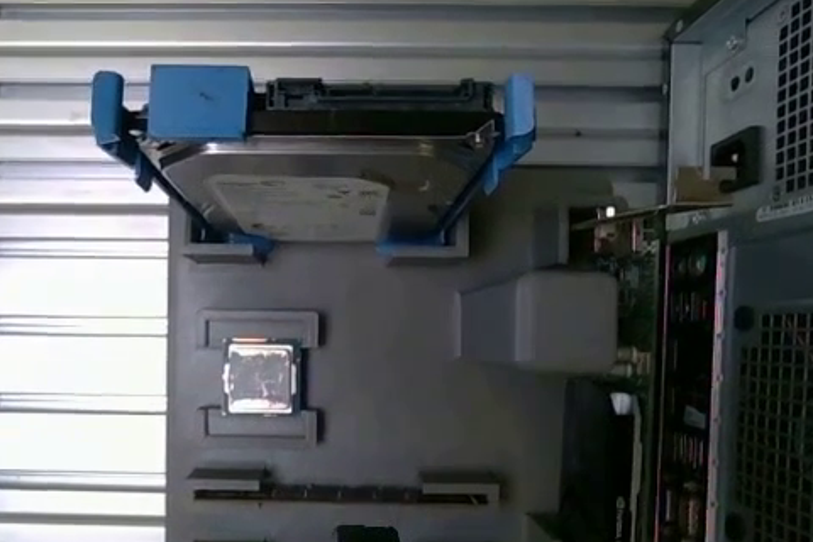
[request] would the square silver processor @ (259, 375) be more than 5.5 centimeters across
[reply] nope
